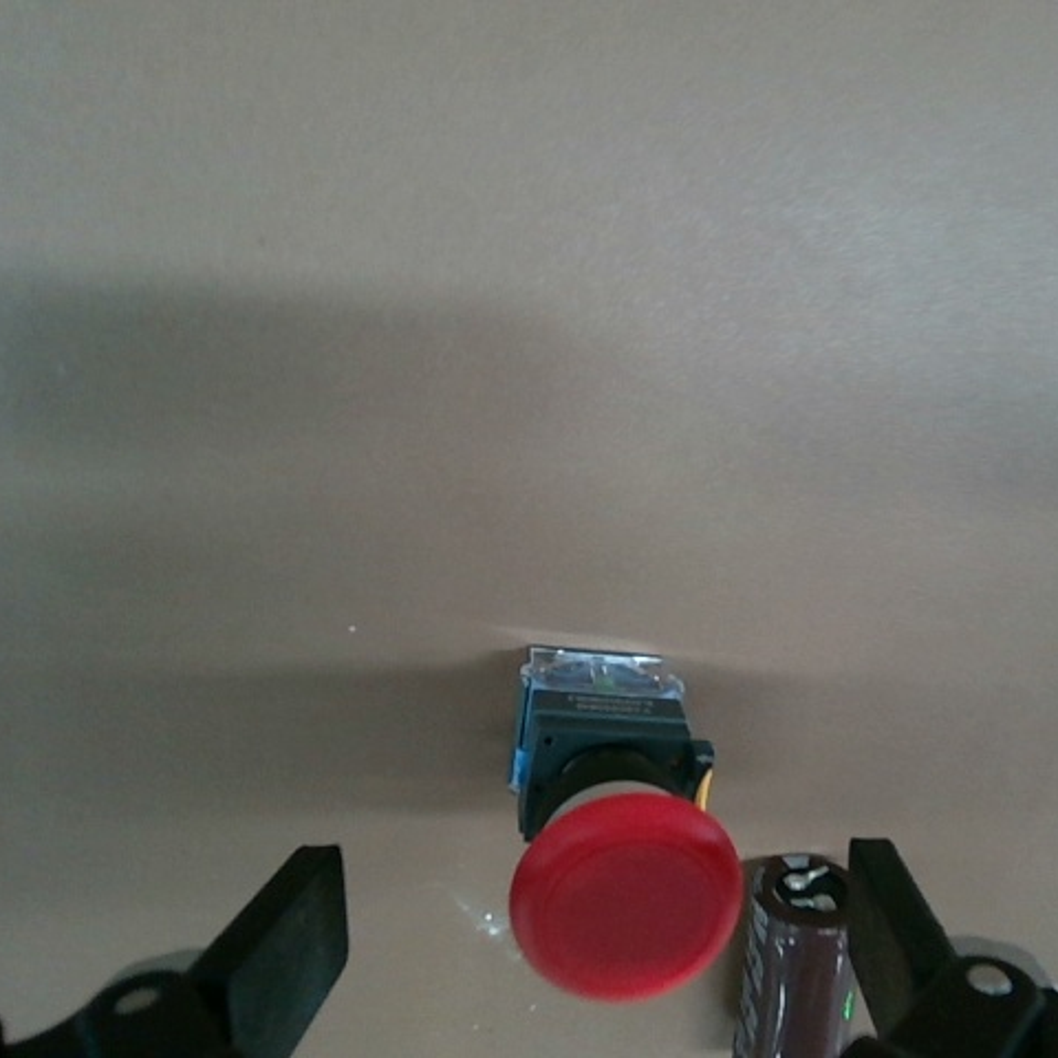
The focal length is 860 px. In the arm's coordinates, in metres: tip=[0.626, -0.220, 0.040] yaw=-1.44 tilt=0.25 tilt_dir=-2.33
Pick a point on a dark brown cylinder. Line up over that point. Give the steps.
Dark brown cylinder: at (792, 964)
Where the gripper would land: (601, 861)
Error right in the picture ~ 0.050 m
Error up in the picture ~ -0.059 m
Picture right, in the arm's axes = (cos(yaw), sin(yaw)) = (cos(-1.44), sin(-1.44)) = (0.130, -0.991)
Picture up, in the arm's axes = (-sin(yaw), cos(yaw)) = (0.991, 0.130)
Move = error right * picture right + error up * picture up = 0.050 * (0.130, -0.991) + (-0.059) * (0.991, 0.130) = (-0.052, -0.057) m
Goal = tip + move = (0.626, -0.220) + (-0.052, -0.057) = (0.574, -0.277) m
Length of the move = sqrt((-0.052)**2 + (-0.057)**2) = 0.077 m
Lined up already (within 0.02 m)? 0.077 >= 0.02, so no
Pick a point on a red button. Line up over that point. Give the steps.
Red button: at (624, 891)
Where the gripper would land: (601, 861)
Error right in the picture ~ 0.002 m
Error up in the picture ~ 0.013 m (measured in the arm's xy plane; from this camera angle, the point appears below the landing spot)
Picture right, in the arm's axes = (cos(yaw), sin(yaw)) = (cos(-1.44), sin(-1.44)) = (0.130, -0.991)
Picture up, in the arm's axes = (-sin(yaw), cos(yaw)) = (0.991, 0.130)
Move = error right * picture right + error up * picture up = 0.002 * (0.130, -0.991) + 0.013 * (0.991, 0.130) = (0.013, 0.000) m
Goal = tip + move = (0.626, -0.220) + (0.013, 0.000) = (0.639, -0.220) m
Length of the move = sqrt(0.013**2 + 0.000**2) = 0.013 m
Lined up already (within 0.02 m)? 0.013 < 0.02, so yes
